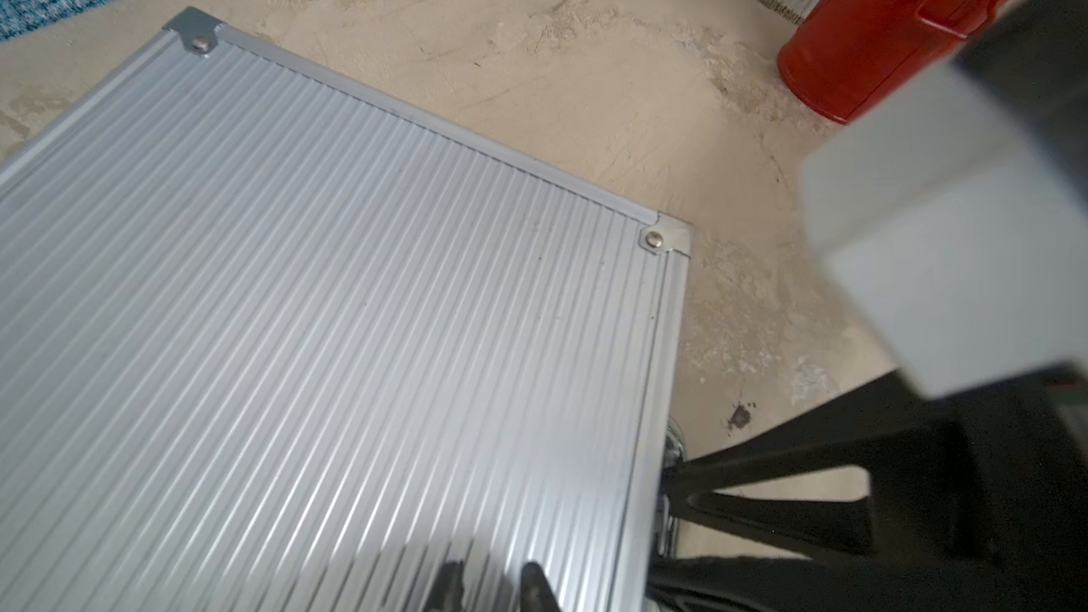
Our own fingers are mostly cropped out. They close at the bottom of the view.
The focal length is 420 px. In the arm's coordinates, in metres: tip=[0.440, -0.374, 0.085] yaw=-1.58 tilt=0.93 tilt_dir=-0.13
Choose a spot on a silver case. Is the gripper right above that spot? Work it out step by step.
Silver case: pixel (304, 302)
Where the gripper would land: (494, 579)
Gap right in the image: about -0.056 m
Gap up in the image: about 0.068 m
Image right, in the arm's axes = (cos(yaw), sin(yaw)) = (cos(-1.58), sin(-1.58)) = (-0.009, -1.000)
Image up, in the arm's axes = (-sin(yaw), cos(yaw)) = (1.000, -0.009)
Move = gap right * image right + gap up * image up = -0.056 * (-0.009, -1.000) + 0.068 * (1.000, -0.009) = (0.069, 0.055) m
New position = tip + move = (0.440, -0.374) + (0.069, 0.055) = (0.509, -0.319) m
Length of the move = sqrt(0.069^2 + 0.055^2) = 0.088 m
Lined up (within 0.02 m)? 0.088 >= 0.02, so no
